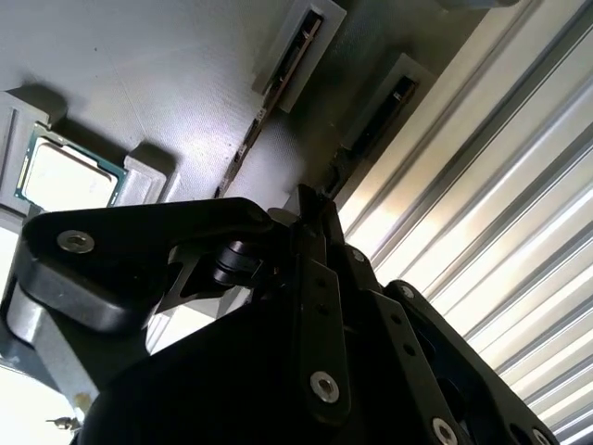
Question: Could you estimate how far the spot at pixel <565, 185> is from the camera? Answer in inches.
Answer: ~6.6 in

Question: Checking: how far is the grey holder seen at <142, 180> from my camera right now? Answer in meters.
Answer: ~0.149 m

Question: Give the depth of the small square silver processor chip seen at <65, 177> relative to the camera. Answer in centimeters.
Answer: ~14.7 cm

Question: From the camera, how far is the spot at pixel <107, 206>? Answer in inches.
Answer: ~6.1 in

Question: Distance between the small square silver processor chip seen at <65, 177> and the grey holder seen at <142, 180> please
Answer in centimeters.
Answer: ~3.0 cm

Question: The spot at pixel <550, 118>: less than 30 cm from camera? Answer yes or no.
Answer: Yes

